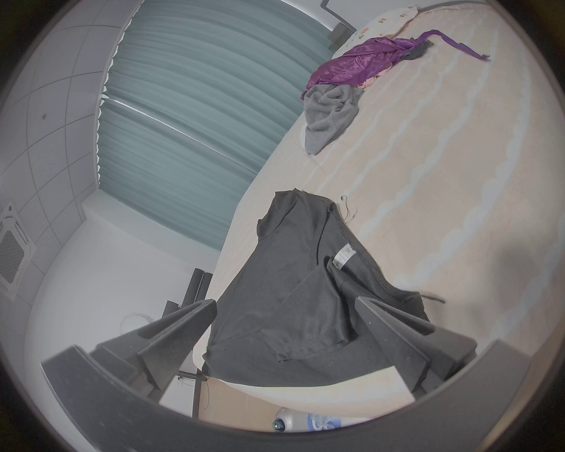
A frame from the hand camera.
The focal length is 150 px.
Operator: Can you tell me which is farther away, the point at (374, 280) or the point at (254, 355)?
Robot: the point at (254, 355)
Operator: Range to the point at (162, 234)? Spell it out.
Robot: seven feet
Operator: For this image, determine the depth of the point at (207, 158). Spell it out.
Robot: five feet
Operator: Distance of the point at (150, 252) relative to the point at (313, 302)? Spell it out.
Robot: nine feet
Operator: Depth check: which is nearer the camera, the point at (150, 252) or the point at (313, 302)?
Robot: the point at (313, 302)
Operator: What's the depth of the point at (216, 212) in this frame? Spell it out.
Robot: seven feet
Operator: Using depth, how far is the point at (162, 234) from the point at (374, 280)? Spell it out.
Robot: nine feet
